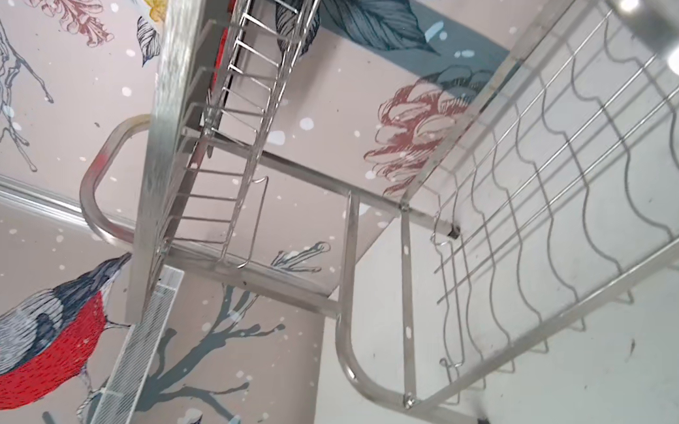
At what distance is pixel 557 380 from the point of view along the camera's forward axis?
0.358 metres

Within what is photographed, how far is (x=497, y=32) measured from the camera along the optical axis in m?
0.577

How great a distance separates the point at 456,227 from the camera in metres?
0.567

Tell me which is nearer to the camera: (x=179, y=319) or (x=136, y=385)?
(x=136, y=385)

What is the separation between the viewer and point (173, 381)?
812 mm

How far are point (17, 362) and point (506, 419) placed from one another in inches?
30.55

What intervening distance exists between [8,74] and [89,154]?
0.167 meters

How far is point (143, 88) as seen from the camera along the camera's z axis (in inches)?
27.16

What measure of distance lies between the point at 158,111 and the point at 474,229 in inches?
16.76

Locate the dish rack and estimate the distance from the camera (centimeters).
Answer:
(509, 156), 51.8 centimeters

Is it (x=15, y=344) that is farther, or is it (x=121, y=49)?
(x=15, y=344)

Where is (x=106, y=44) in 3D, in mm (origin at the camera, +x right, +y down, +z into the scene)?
(-350, -235, 644)

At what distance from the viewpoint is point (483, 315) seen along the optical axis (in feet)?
1.532

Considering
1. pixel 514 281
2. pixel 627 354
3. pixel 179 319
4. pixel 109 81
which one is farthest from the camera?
pixel 179 319

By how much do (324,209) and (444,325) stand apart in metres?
0.379

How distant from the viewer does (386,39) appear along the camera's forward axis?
1.982ft

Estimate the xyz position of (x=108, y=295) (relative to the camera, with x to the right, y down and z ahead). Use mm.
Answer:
(-456, 155, 845)

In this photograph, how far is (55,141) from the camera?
77.9 centimetres
